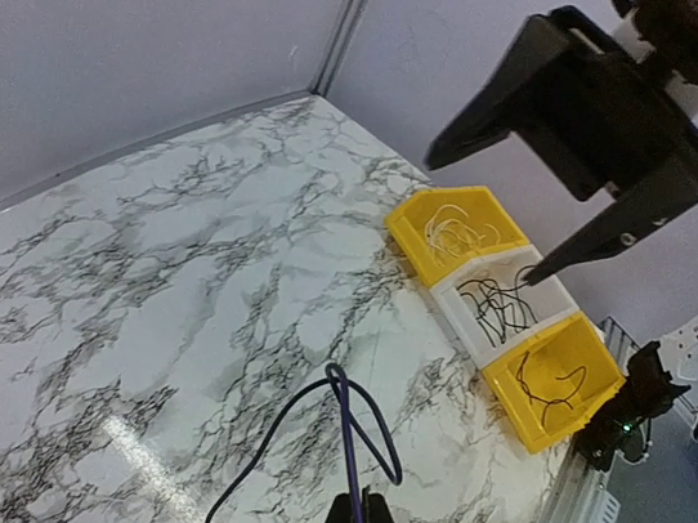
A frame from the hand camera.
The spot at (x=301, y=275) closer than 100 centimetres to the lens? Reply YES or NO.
YES

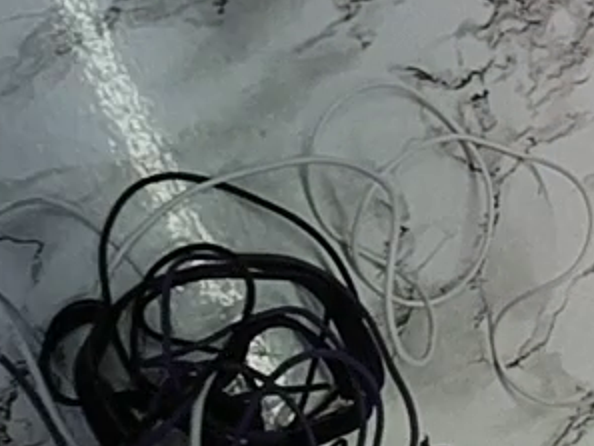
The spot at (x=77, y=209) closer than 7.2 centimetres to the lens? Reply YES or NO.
NO

